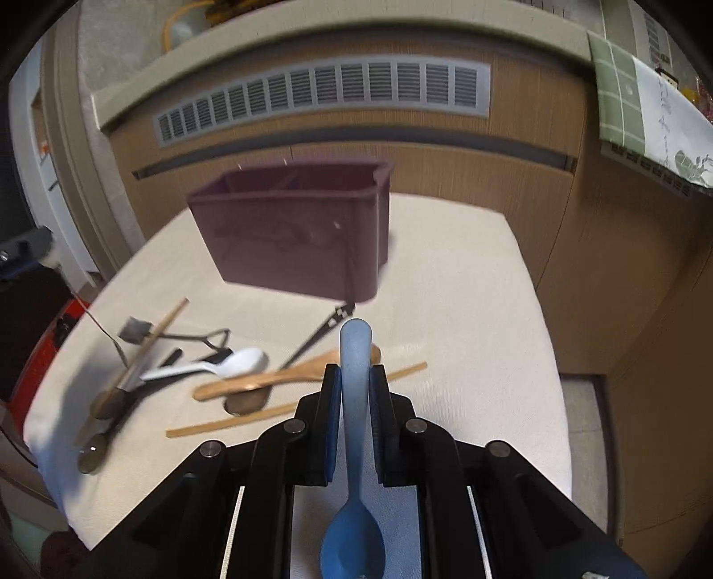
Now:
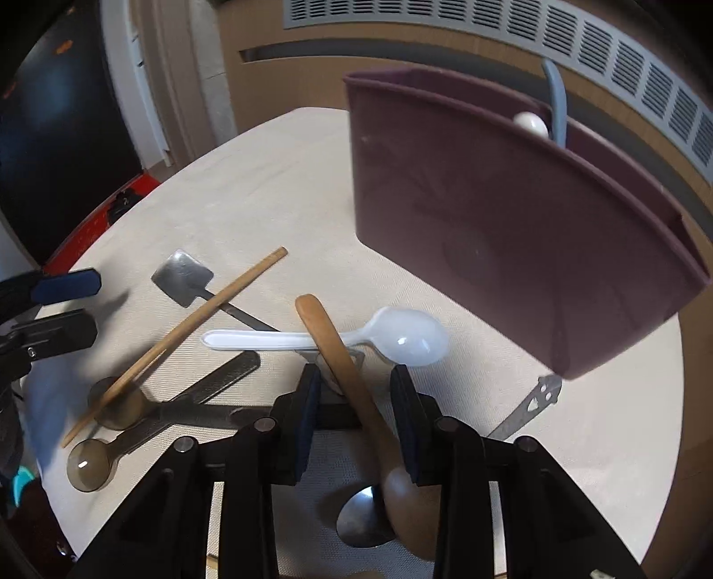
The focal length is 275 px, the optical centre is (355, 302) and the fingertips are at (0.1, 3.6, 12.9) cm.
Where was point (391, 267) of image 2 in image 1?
[239, 288]
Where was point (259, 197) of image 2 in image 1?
[167, 277]
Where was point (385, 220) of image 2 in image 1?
[240, 265]
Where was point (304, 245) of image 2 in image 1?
[195, 293]
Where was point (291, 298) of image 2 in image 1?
[193, 320]
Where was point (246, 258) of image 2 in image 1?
[167, 310]
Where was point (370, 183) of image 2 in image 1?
[225, 250]
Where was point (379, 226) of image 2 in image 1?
[236, 270]
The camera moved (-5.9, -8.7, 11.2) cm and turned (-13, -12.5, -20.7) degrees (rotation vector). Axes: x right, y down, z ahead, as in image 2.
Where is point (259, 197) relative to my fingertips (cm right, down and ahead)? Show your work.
In image 1: (167, 277)
Lens distortion: too large to triangulate
Depth by eye: about 20.9 cm
Right of the camera: about -8.0 cm
Down from the camera: about -8.8 cm
Offset = (right, down, depth) - fingertips = (-8.0, -8.8, 20.9) - (0.1, 3.6, 12.9) = (-8.1, -12.4, 8.0) cm
Would the fingertips close on that exact spot? no
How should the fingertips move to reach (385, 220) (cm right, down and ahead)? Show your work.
In image 1: (240, 265)
Lens distortion: too large to triangulate
Depth by eye: about 14.9 cm
Right of the camera: about 1.7 cm
Down from the camera: about -4.6 cm
Offset = (right, down, depth) - fingertips = (1.7, -4.6, 14.9) - (0.1, 3.6, 12.9) = (1.6, -8.2, 2.0) cm
Would the fingertips close on that exact spot? no
